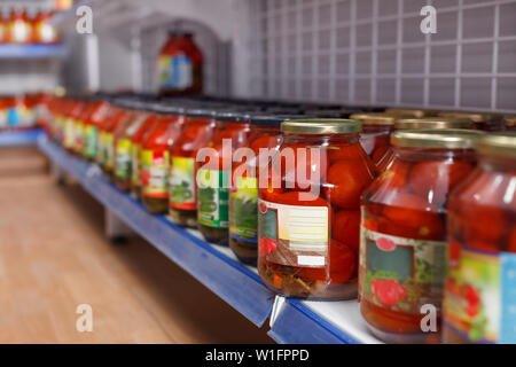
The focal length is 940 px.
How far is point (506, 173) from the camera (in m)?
0.807
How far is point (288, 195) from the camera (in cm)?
105.8
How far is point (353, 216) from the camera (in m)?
1.059
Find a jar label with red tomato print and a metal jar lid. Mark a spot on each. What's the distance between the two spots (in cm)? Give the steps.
Jar label with red tomato print: at (401, 271), depth ≈ 91.9 cm
Metal jar lid: at (436, 139), depth ≈ 90.0 cm
Gap in the image plane ≈ 13.1 cm
Depth gap = 91.9 - 90.0 = 1.9 cm
Distance = √(gap in the image plane² + depth gap²) = √(13.1² + 1.9²) = 13.2 cm
